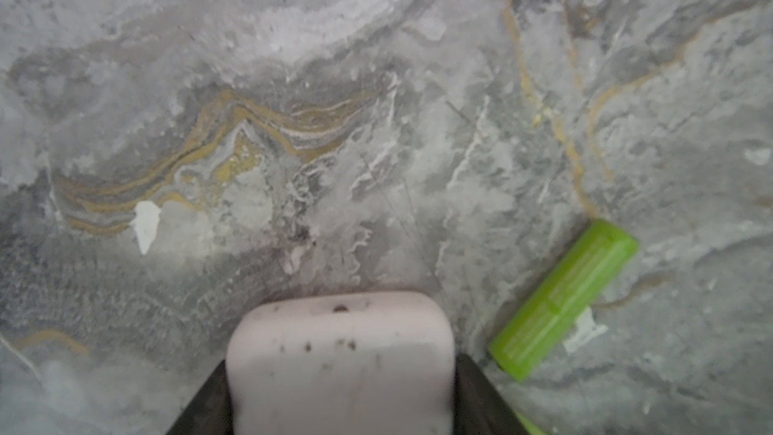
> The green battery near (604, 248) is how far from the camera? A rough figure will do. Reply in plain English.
From the viewpoint of this photo, the green battery near (604, 248) is 0.09 m away.
